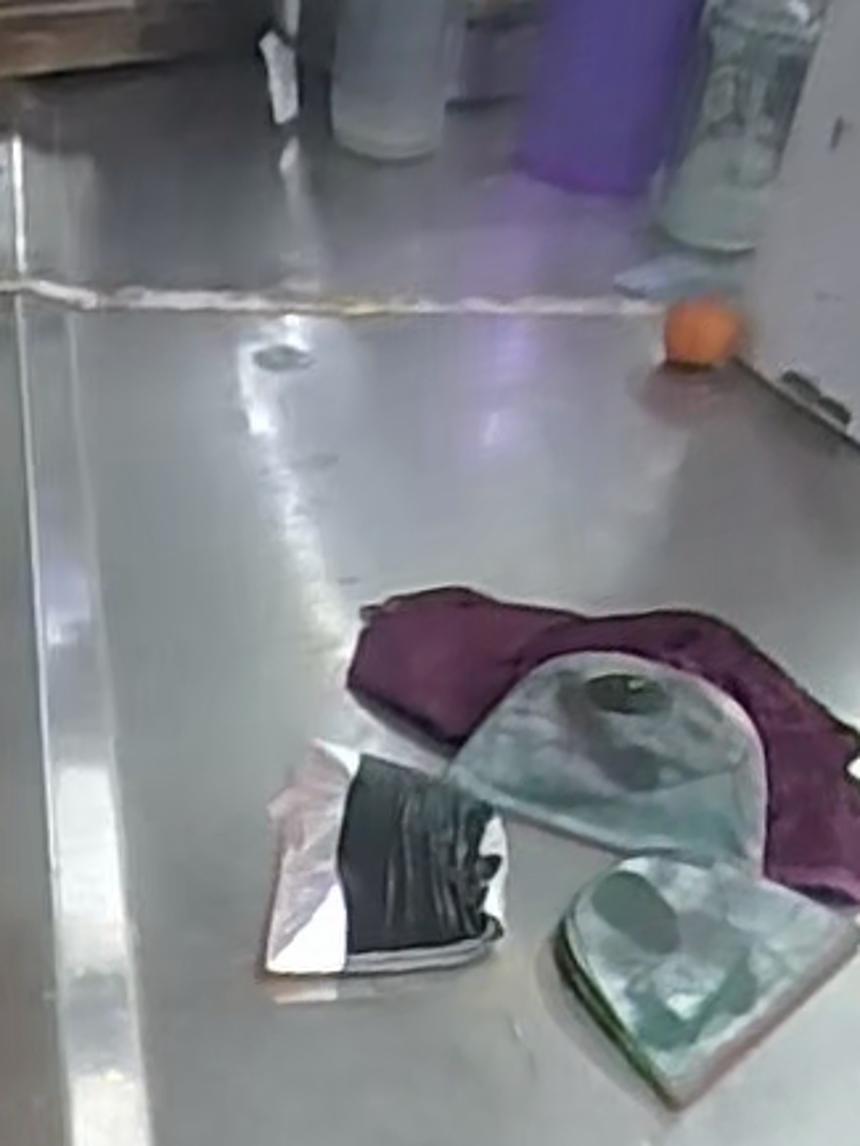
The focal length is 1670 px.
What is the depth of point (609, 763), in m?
0.47
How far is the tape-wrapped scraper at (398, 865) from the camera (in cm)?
44.9
